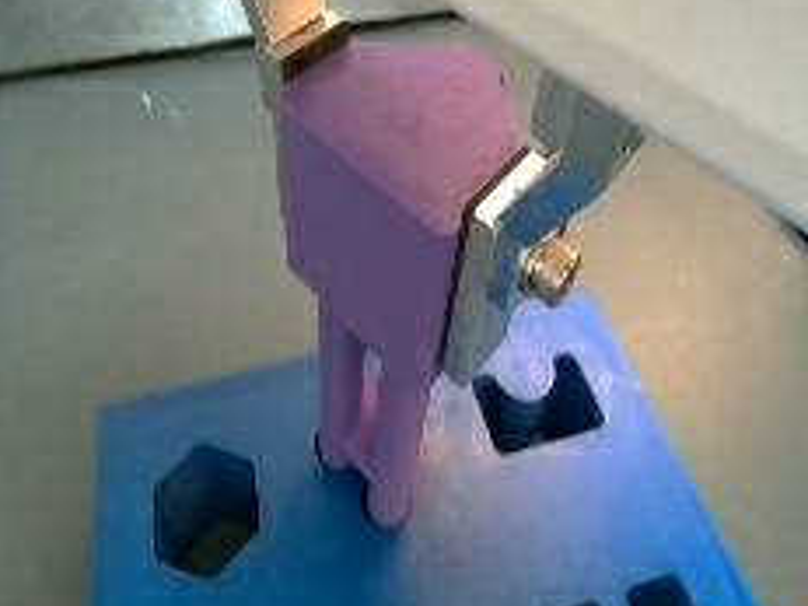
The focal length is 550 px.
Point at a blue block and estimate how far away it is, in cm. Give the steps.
Position in the image: (557, 569)
Edge pixels: (96, 556), (725, 556)
Size in the image = 725 - 96 = 629 px
Actual size ≈ 23.0 cm
Depth = focal length * actual size / size in the image = 550 * 23.0 / 629 = 20.1 cm
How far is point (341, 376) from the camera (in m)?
0.179
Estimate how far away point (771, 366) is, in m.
0.309
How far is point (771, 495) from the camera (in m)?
0.271
